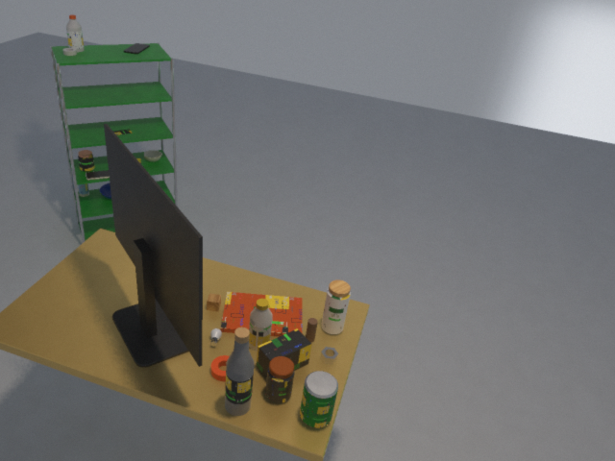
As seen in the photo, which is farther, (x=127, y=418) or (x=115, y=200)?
(x=127, y=418)

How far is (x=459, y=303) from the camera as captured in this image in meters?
2.86

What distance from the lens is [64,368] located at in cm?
124.9

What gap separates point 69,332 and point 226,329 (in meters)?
0.40

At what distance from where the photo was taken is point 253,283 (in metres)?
1.57

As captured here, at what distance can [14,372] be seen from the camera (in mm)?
2149

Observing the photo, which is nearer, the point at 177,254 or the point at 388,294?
the point at 177,254

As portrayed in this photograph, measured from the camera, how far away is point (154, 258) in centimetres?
120.4

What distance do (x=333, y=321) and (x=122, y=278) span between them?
631 mm

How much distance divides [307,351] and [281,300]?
23.7cm

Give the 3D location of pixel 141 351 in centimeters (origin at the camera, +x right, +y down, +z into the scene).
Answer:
(-41.0, 30.1, 129.2)

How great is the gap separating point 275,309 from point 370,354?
1132mm

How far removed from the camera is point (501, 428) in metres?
2.22

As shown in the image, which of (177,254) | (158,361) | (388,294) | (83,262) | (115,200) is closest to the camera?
(177,254)

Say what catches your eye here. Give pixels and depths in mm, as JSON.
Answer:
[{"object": "box", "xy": [285, 349], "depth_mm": 1273}, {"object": "nut", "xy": [329, 358], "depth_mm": 1337}, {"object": "jar", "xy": [280, 379], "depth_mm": 1182}, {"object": "monitor", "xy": [156, 262], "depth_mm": 1198}]

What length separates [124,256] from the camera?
1609 mm

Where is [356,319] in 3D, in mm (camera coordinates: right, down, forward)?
(139, 250, 1499)

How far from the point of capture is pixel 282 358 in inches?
47.72
